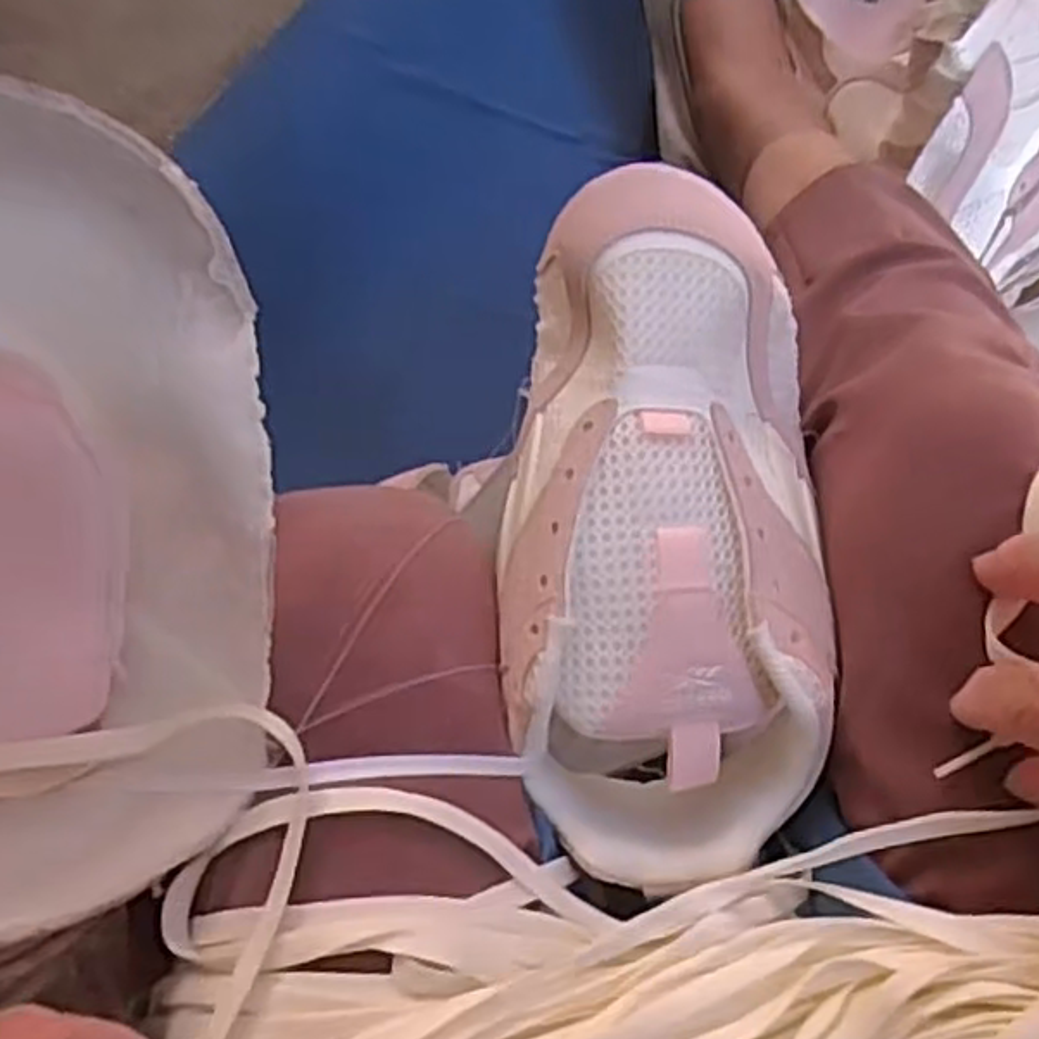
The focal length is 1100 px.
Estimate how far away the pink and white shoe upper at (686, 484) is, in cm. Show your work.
Opposite edges: (668, 168), (663, 896)
Physical size: about 23.1 cm
Size in pixels = sqrt((668 - 663)^2 + (896 - 168)^2) = 728 px
Depth = focal length * physical size / size in pixels = 1100 * 23.1 / 728 = 34.9 cm
